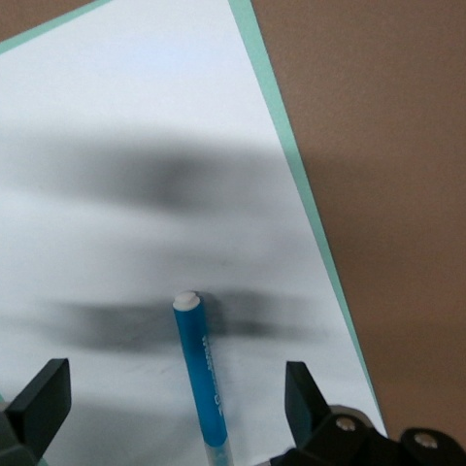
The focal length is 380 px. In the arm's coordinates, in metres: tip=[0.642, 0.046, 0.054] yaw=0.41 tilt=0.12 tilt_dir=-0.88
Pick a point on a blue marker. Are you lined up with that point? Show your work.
Blue marker: pixel (187, 303)
Going straight down, the gripper lands at: (183, 326)
Offset right in the picture ~ 0.004 m
Offset up in the picture ~ 0.011 m
Picture right, in the arm's axes = (cos(yaw), sin(yaw)) = (cos(0.41), sin(0.41)) = (0.917, 0.399)
Picture up, in the arm's axes = (-sin(yaw), cos(yaw)) = (-0.399, 0.917)
Move = offset right * picture right + offset up * picture up = 0.004 * (0.917, 0.399) + 0.011 * (-0.399, 0.917) = (-0.001, 0.012) m
Goal = tip + move = (0.642, 0.046) + (-0.001, 0.012) = (0.641, 0.058) m
Length of the move = sqrt((-0.001)**2 + 0.012**2) = 0.012 m
Lined up (within 0.02 m)? 0.012 < 0.02, so yes
